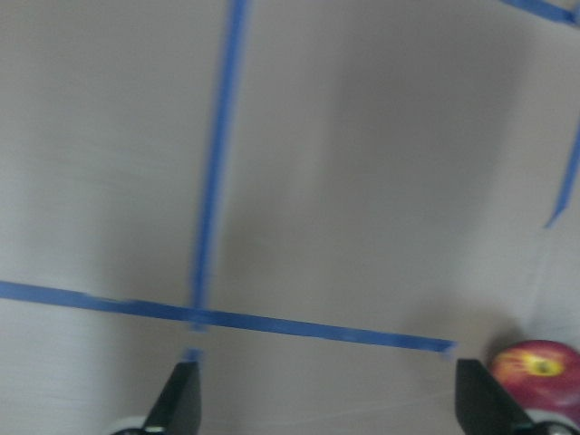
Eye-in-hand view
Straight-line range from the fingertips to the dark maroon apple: 19.2 cm.
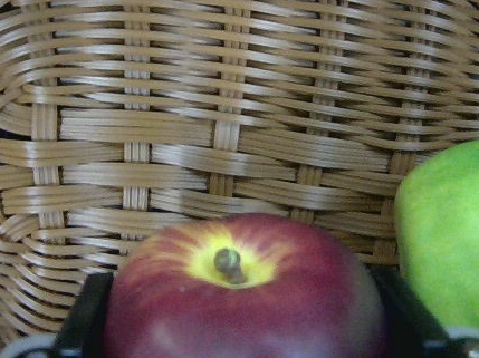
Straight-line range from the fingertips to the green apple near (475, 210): 7.4 cm.
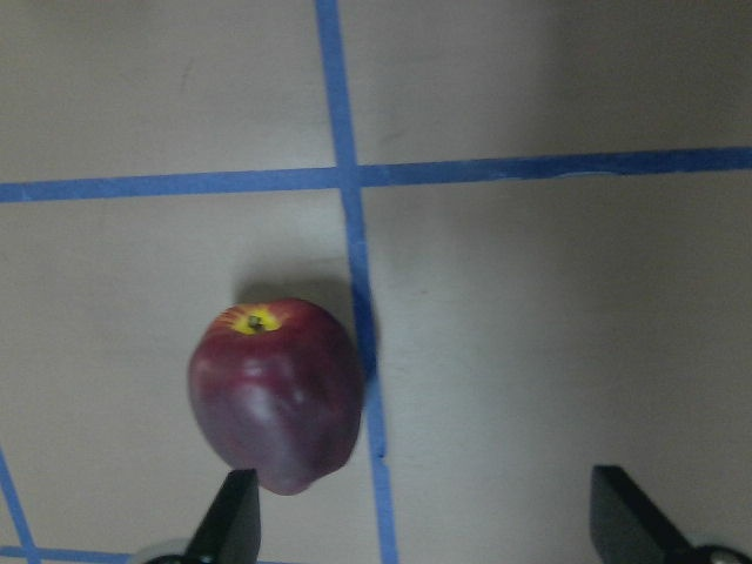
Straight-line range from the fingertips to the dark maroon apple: 8.6 cm.
